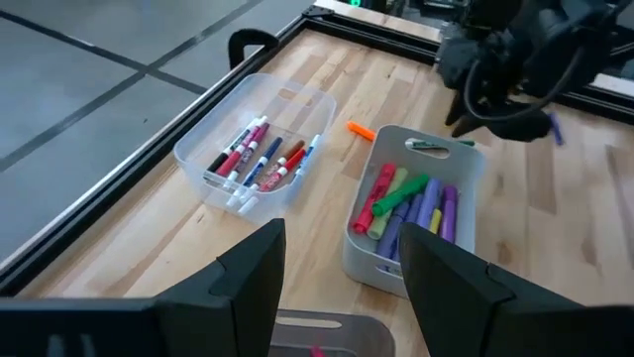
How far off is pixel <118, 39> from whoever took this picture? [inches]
90.9 in

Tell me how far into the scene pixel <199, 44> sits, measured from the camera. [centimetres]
235.2 cm

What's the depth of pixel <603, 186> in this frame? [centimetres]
50.2 cm

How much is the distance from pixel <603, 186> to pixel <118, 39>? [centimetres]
282.8 cm

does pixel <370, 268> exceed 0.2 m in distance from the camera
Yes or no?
Yes

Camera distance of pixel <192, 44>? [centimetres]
234.4 cm

